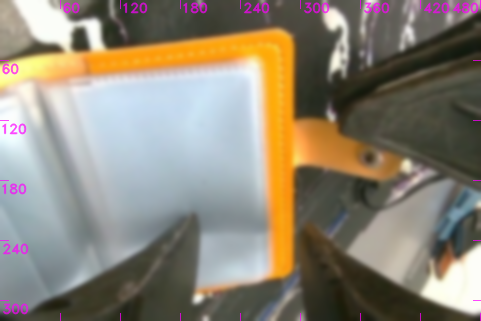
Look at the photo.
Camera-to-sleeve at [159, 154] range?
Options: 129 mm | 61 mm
129 mm
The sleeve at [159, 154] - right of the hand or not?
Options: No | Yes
No
